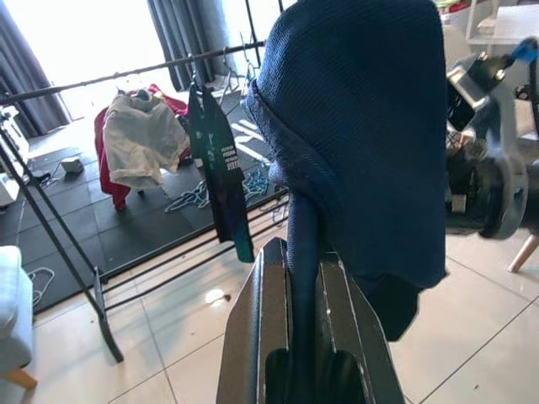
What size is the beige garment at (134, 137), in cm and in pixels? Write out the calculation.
True size ≈ 27.4 cm
Opposite edges: (103, 127), (181, 154)
Apparent size = √((181 - 103)² + (154 - 127)²) = 83 px
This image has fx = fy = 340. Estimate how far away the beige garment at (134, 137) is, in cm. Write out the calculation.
Depth = focal length · true size / apparent size = 340 · 27.4 / 83 = 112.2 cm
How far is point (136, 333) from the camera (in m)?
1.147
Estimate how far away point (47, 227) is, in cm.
96.6
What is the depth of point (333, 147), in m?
0.103
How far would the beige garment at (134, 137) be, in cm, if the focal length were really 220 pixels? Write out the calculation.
Depth = focal length · true size / apparent size = 220 · 27.4 / 83 = 72.6 cm
